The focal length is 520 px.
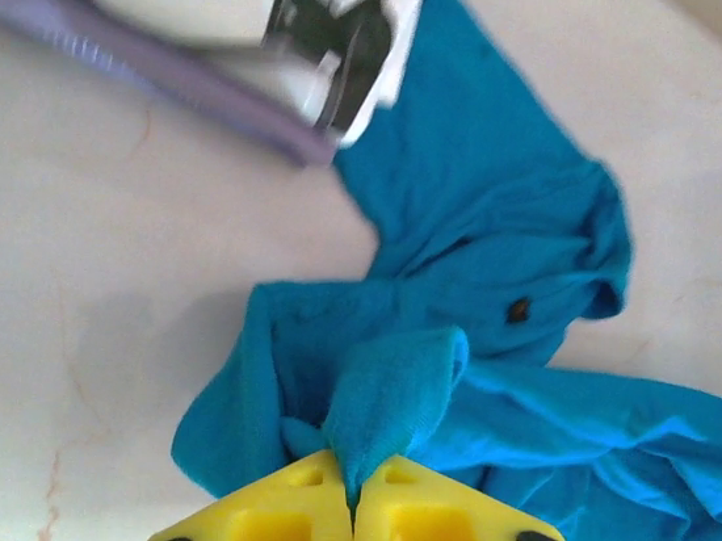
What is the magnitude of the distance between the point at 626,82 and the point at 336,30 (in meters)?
0.312

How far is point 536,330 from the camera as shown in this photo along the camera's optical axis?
13.33 inches

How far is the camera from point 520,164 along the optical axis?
1.234 ft

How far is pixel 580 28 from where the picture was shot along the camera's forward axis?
0.423 meters

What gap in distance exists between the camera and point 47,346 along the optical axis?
9.78 inches

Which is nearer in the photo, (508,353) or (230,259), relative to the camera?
(230,259)

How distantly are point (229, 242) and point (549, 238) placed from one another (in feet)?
0.734

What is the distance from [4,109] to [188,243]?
4.24 inches

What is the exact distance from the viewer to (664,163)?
1.495ft

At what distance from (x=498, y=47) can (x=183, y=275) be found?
0.276 meters

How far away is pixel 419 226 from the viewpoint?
33.7 cm

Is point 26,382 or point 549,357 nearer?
point 26,382

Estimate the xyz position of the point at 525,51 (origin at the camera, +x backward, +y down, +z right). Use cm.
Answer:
(-39.6, -16.5, 12.4)

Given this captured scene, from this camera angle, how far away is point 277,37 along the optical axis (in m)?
0.230

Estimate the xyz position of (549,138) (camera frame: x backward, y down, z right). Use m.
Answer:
(-0.387, -0.097, 0.139)

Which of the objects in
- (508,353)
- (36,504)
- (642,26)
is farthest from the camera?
(642,26)

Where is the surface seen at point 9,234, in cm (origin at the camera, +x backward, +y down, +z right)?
(-24.5, -1.8, -17.1)

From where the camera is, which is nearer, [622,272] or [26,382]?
[26,382]

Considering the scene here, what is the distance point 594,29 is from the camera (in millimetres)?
430

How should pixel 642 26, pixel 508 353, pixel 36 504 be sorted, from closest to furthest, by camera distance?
pixel 36 504
pixel 508 353
pixel 642 26

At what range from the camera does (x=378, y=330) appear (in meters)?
0.289

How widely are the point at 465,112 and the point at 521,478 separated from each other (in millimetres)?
251

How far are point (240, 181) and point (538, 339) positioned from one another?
8.44 inches
